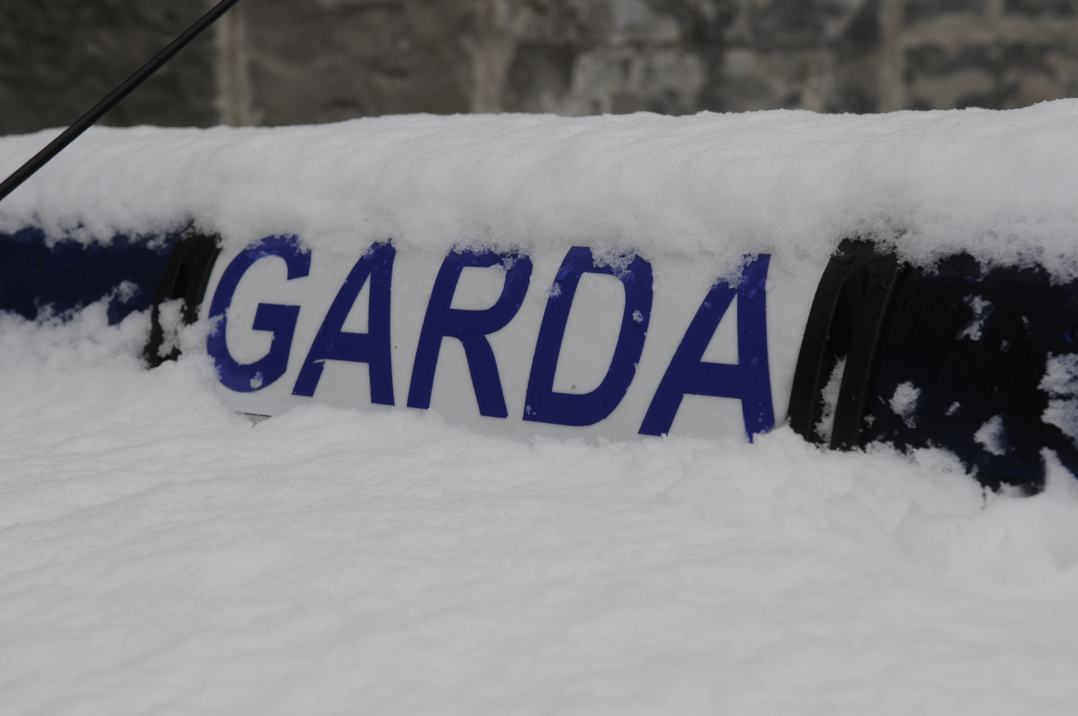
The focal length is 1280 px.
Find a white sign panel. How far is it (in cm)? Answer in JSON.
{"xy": [509, 340], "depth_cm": 73.2}
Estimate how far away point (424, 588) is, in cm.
56.3
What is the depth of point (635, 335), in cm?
70.4
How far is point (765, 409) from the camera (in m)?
0.670
